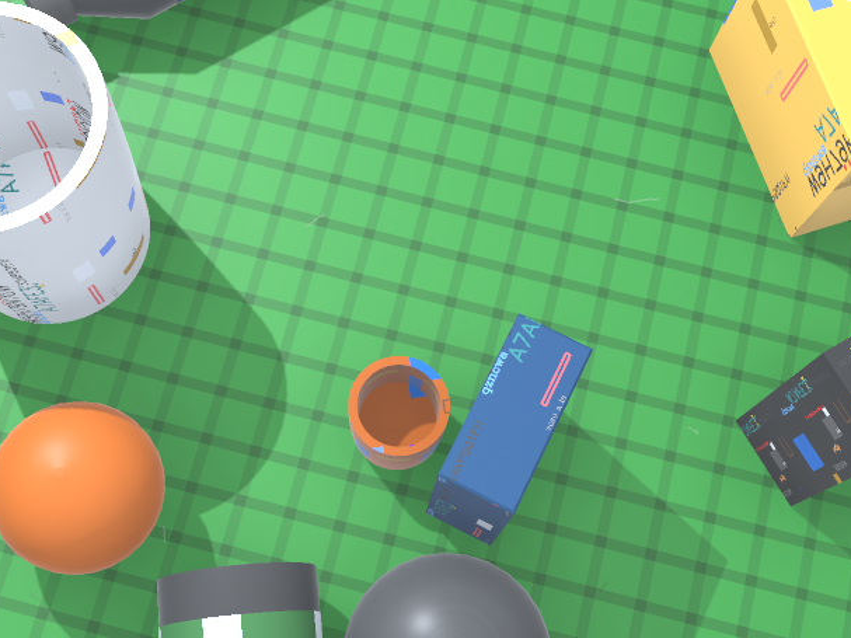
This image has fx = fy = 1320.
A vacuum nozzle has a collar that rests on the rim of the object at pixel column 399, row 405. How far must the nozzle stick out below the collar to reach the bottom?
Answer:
About 2.4 cm
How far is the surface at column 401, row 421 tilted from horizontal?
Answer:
About 0°
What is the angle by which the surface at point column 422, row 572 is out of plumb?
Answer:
About 35°
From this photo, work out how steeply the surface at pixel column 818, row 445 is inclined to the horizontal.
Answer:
About 90°
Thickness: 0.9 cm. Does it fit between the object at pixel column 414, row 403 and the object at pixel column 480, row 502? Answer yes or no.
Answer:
No
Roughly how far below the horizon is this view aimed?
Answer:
About 73°
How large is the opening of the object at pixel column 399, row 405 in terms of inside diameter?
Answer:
About 2.8 cm
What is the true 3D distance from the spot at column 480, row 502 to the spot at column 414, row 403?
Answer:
About 7.8 cm
